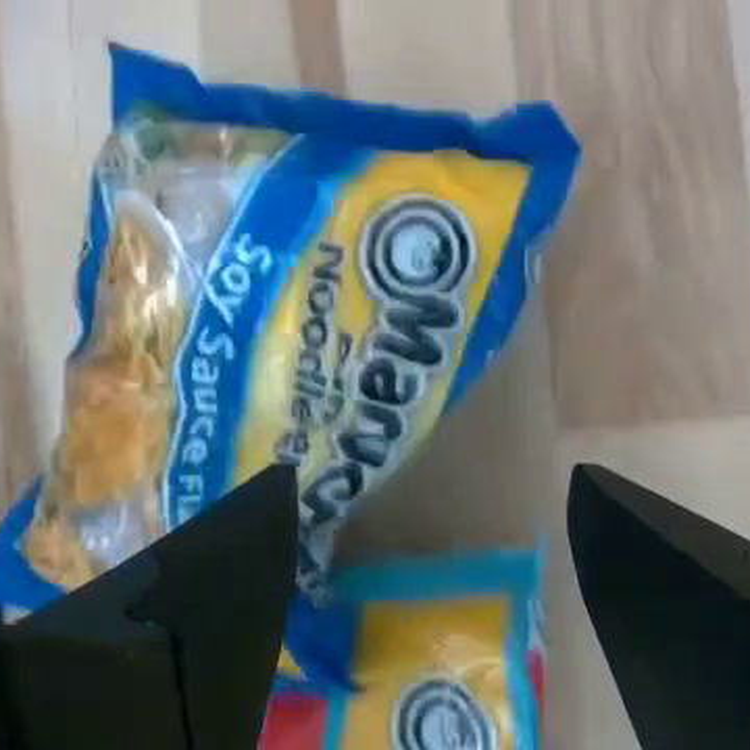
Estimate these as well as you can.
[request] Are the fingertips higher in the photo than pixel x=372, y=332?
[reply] no
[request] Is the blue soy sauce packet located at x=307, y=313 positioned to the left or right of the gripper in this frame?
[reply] left
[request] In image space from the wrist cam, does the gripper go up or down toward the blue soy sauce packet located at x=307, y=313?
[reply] up
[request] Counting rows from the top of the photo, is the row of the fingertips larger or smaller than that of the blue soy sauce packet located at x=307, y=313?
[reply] larger
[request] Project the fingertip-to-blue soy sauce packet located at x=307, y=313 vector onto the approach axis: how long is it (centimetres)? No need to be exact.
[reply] 3 centimeters
